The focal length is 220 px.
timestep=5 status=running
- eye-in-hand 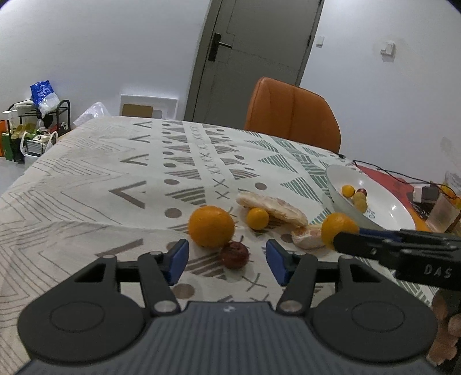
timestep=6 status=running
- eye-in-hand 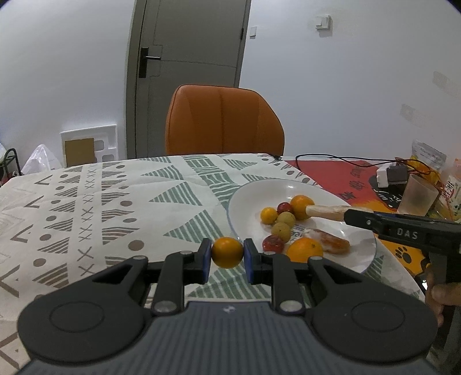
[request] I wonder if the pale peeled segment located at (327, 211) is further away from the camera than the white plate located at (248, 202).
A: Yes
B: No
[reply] B: No
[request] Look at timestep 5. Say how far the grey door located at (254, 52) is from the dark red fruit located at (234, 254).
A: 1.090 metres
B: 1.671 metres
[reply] B: 1.671 metres
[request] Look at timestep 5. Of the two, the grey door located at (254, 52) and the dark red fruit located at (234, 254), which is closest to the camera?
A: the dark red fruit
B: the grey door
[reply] A: the dark red fruit
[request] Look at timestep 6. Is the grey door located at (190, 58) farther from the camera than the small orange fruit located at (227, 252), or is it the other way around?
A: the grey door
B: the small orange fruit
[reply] A: the grey door
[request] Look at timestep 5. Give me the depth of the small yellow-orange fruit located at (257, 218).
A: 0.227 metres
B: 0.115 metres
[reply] A: 0.227 metres
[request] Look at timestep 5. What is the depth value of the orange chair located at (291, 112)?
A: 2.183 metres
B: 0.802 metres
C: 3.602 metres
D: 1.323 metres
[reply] B: 0.802 metres
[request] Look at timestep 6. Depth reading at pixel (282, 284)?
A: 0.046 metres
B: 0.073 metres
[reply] B: 0.073 metres
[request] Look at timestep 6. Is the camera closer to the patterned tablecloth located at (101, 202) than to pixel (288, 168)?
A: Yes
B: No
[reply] A: Yes
